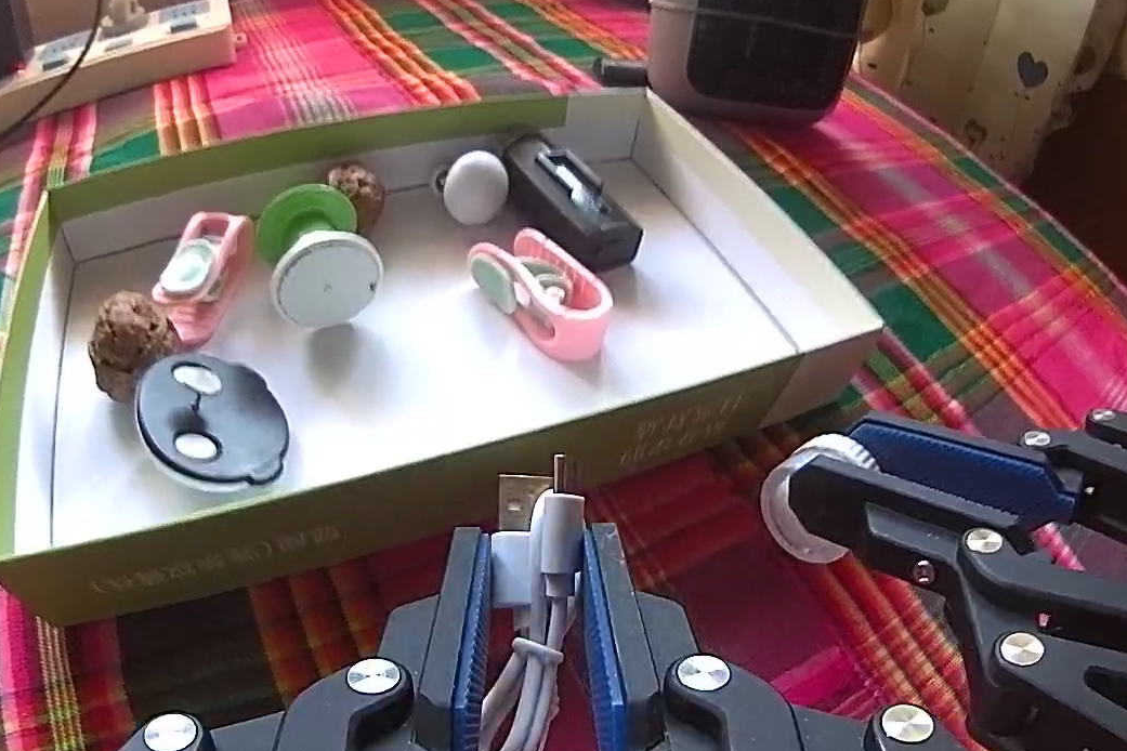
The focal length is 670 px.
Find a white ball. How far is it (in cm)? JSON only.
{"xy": [474, 188], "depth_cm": 22.2}
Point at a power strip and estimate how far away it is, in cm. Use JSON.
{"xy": [185, 37], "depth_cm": 30.2}
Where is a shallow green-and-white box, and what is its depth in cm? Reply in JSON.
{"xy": [738, 326], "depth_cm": 21.8}
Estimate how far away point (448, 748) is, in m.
0.070
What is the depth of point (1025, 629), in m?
0.078
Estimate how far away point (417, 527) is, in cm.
14.8
